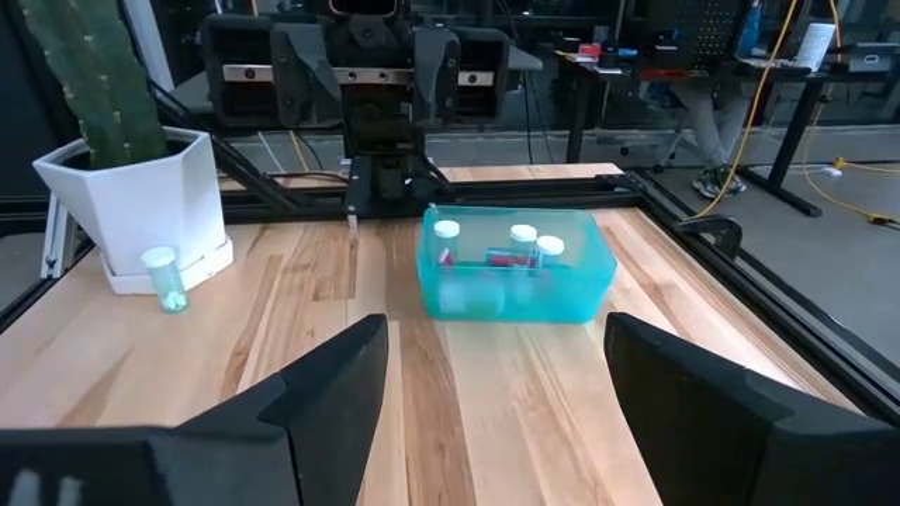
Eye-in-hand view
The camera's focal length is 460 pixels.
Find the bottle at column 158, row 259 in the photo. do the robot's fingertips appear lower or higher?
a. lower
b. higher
a.
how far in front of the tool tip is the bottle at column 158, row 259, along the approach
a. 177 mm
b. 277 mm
b.
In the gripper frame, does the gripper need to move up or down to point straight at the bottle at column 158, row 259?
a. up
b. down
b.
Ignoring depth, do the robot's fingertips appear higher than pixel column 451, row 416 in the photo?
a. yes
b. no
a.
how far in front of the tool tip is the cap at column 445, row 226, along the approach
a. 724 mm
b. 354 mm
b.
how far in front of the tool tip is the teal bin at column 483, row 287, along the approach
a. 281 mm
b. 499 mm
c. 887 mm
a.
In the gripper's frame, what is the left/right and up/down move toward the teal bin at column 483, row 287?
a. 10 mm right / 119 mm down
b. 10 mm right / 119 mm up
a.
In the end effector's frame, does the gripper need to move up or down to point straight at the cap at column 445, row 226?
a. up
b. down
b.
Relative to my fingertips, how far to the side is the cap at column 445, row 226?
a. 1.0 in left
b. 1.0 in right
a.
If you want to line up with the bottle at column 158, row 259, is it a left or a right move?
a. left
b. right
a.
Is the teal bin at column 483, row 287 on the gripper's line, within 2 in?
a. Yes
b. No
b.
